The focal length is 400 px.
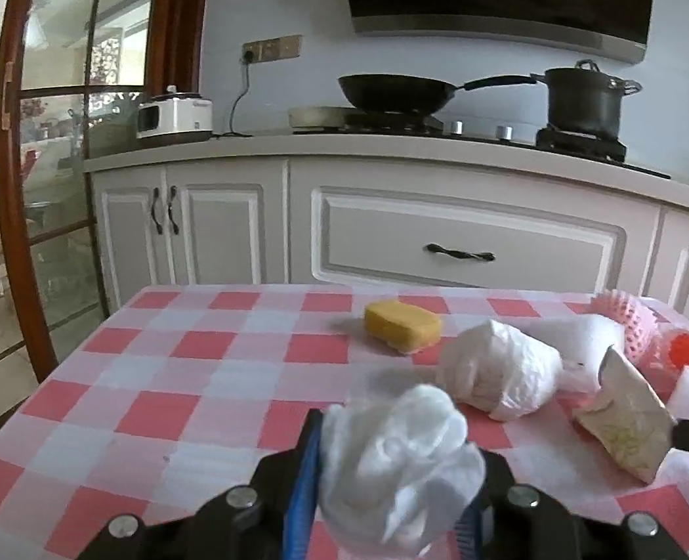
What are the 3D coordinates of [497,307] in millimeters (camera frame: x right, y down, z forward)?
(188, 32, 476)

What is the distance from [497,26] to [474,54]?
13.9 cm

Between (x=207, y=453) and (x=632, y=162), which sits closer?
(x=207, y=453)

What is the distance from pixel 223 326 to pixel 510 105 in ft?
3.710

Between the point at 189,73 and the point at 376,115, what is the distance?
1.028 metres

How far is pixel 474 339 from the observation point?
25.7 cm

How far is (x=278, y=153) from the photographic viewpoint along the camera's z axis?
0.810 metres

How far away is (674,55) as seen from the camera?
0.808 metres

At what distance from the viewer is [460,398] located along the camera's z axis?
10.89 inches

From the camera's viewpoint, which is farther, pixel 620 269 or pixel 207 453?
pixel 620 269

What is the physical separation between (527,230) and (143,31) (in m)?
1.666

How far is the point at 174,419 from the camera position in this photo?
27.0cm

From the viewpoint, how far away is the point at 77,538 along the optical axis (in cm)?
15.9

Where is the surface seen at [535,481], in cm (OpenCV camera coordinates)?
(11.8, 12.4, 20.9)

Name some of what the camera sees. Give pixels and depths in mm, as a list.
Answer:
- crumpled white tissue wad (400, 474): 82 mm
- checked tablecloth (154, 415): 274 mm

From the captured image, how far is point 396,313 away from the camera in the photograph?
0.375 m

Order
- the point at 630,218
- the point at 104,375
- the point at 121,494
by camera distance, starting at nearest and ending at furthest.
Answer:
the point at 121,494, the point at 104,375, the point at 630,218

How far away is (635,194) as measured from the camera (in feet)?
1.878
